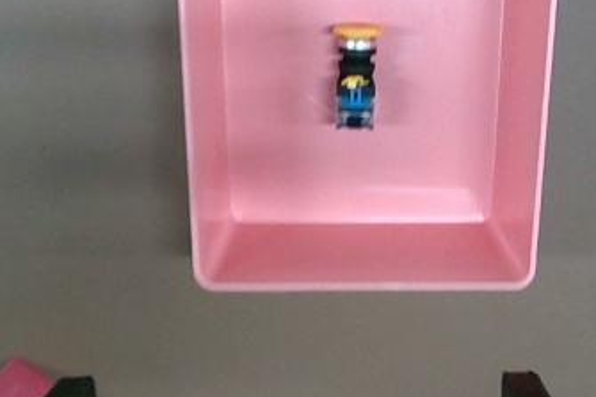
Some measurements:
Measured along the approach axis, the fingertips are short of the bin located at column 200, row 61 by 33 cm.
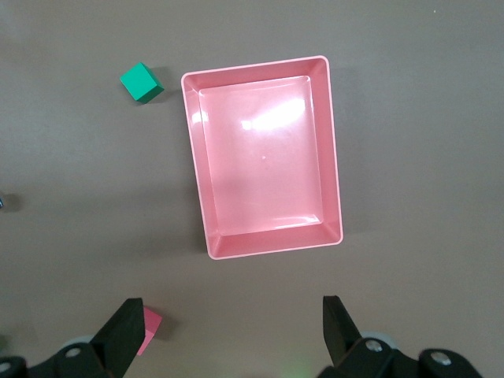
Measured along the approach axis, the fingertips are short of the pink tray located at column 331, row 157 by 37 cm.
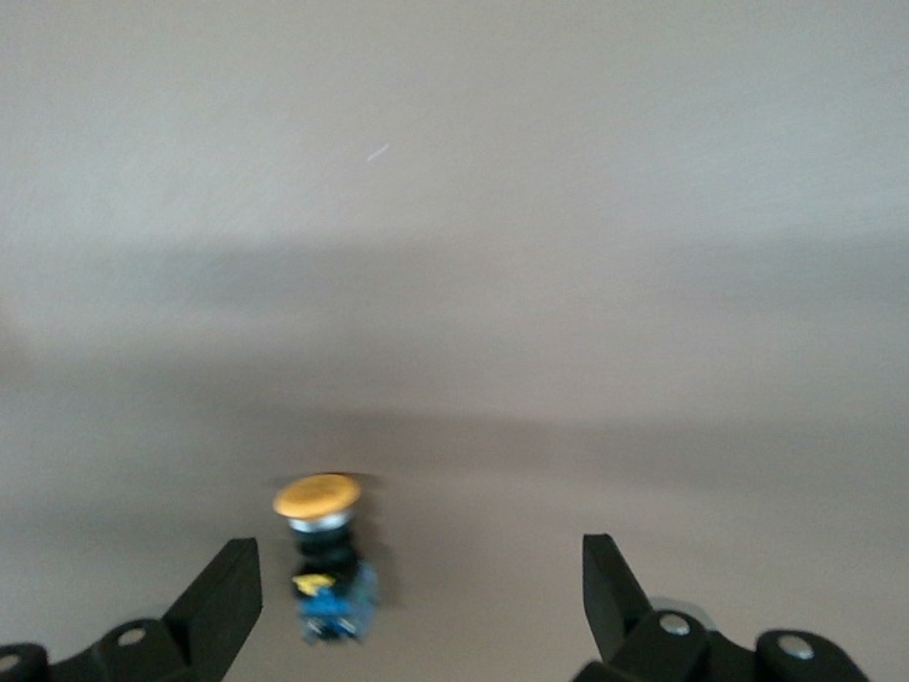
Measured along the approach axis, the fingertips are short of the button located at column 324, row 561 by 10 cm.
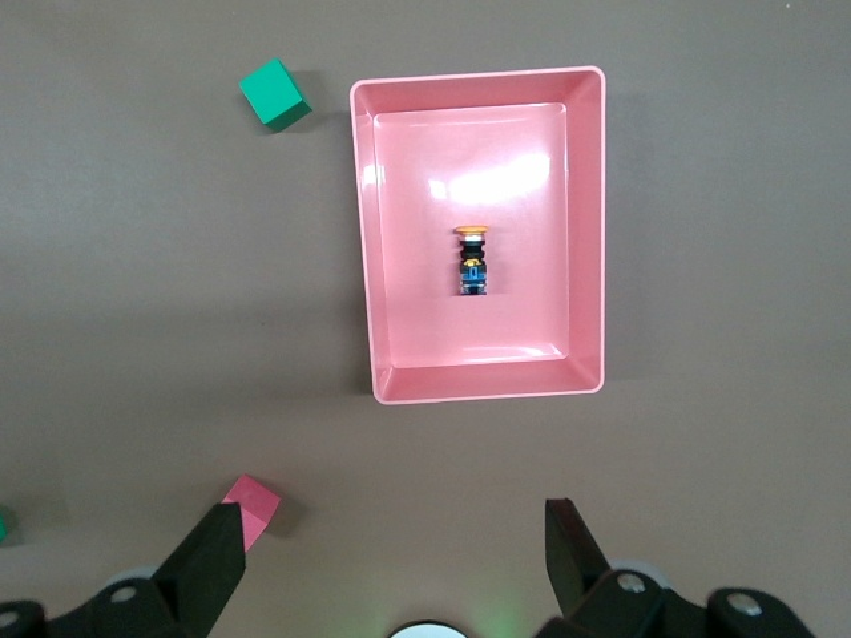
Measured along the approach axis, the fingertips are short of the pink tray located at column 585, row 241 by 39 cm.
